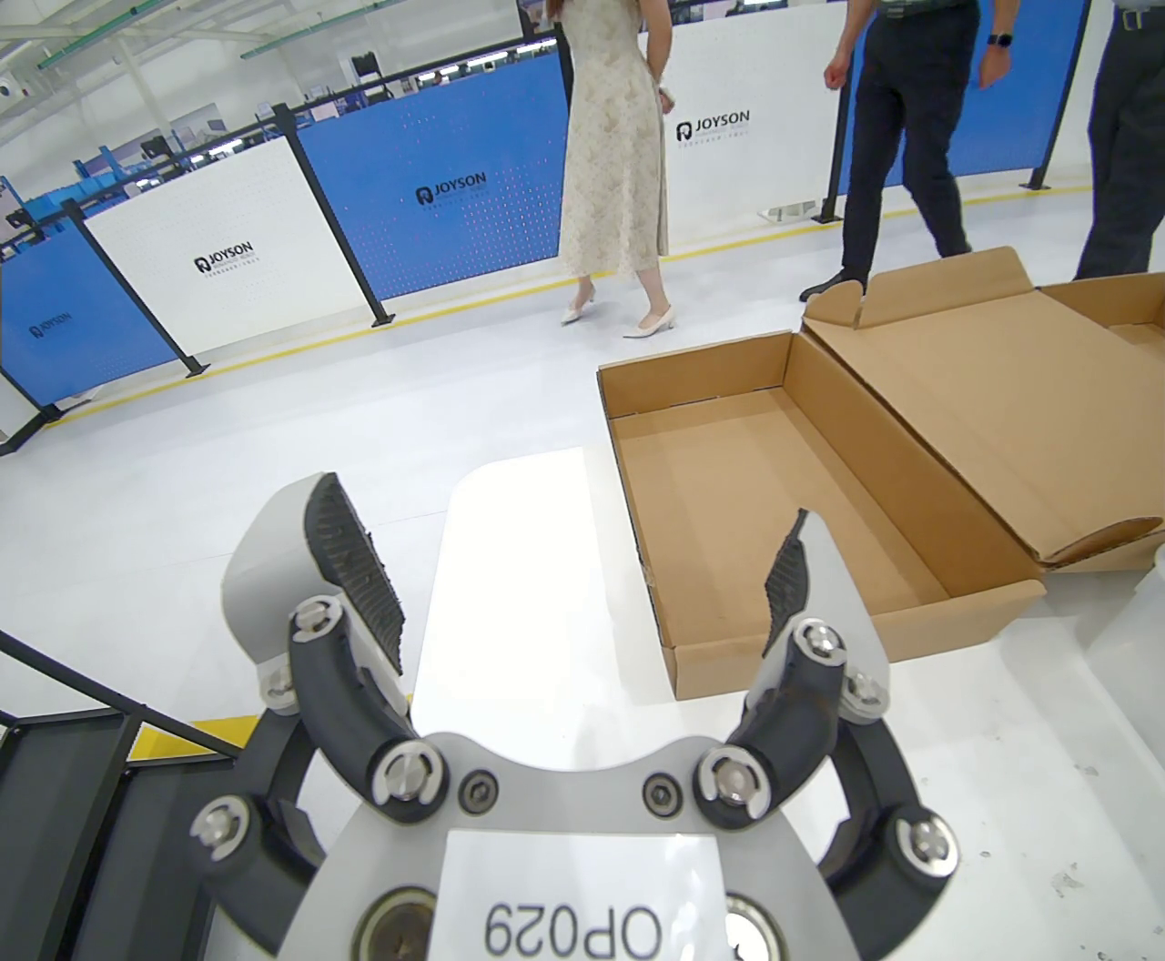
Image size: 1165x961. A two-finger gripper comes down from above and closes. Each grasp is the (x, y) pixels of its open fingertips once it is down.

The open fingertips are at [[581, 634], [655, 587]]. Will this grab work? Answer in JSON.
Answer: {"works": false, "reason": "off_balance"}

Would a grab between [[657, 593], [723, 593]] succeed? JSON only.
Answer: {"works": false, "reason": "finger_hits_object"}

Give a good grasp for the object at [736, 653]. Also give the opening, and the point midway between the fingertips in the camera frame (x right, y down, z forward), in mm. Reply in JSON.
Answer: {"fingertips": [[638, 652], [683, 617]], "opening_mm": 40, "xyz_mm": [65, 98, 294]}

